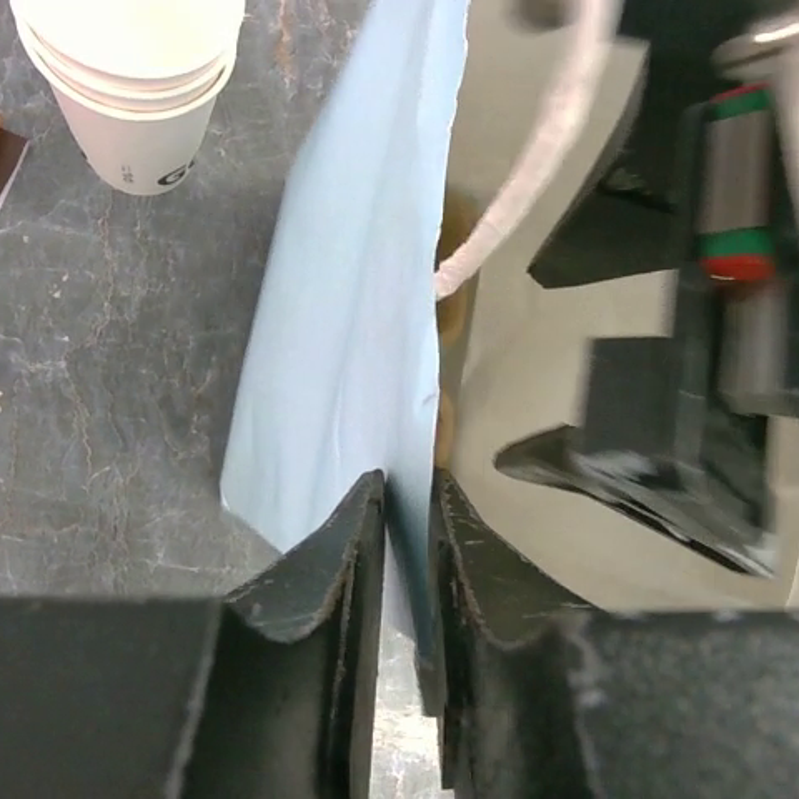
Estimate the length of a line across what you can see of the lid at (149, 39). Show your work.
True size ≈ 7.1 cm
Endpoints: (44, 39), (235, 39)
Size in the image = 235 - 44 = 191 px
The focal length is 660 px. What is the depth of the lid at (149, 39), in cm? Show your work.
Depth = focal length * true size / size in the image = 660 * 7.1 / 191 = 24.5 cm
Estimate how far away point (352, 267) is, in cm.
18.6
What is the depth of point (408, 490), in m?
0.132
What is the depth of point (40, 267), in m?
0.357
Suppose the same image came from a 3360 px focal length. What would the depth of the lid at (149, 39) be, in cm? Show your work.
Depth = focal length * true size / size in the image = 3360 * 7.1 / 191 = 124.9 cm
